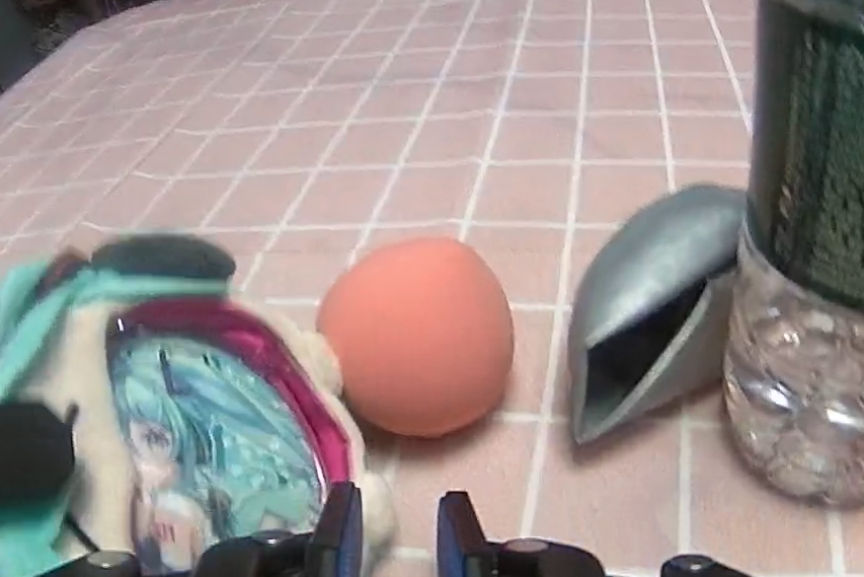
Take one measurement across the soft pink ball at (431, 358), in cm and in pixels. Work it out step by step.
Real size ≈ 5.0 cm
Opposite edges: (383, 245), (462, 430)
Size in the image = sqrt((462 - 383)^2 + (430 - 245)^2) = 201 px
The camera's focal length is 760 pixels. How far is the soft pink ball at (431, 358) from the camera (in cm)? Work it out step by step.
Depth = focal length * real size / size in the image = 760 * 5.0 / 201 = 18.9 cm
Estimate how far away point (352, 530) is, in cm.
12.9
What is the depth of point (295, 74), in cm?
42.5
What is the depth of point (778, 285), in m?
0.136
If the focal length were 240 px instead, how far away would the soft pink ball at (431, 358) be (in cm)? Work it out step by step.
Depth = focal length * real size / size in the image = 240 * 5.0 / 201 = 6.0 cm
